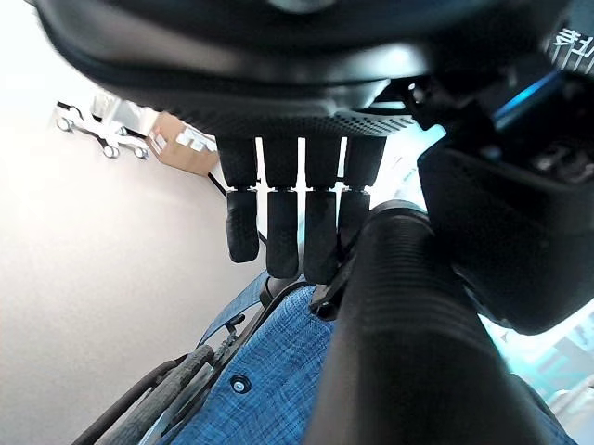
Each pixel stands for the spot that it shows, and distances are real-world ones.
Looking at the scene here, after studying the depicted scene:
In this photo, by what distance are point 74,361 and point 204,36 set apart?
96.4cm

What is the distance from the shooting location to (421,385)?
40 millimetres

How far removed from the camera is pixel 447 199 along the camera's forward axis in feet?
0.209

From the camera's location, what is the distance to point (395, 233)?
0.247ft

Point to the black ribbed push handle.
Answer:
[407, 333]

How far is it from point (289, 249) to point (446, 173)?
0.243 ft

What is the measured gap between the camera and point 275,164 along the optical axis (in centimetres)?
11.5

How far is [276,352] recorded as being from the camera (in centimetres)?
14.7

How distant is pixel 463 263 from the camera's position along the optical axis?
6.7cm

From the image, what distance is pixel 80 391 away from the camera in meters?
0.676

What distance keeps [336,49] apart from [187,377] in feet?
0.503

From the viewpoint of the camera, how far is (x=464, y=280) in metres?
0.068

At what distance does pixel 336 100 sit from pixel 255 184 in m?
0.072

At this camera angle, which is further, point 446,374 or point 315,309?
point 315,309

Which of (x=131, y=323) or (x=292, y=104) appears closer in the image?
(x=292, y=104)

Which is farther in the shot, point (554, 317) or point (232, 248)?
point (232, 248)

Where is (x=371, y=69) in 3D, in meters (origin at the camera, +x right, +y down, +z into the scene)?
(0.011, -0.029, 0.051)

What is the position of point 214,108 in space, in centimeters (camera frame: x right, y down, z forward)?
(-2.1, -2.7, 6.1)
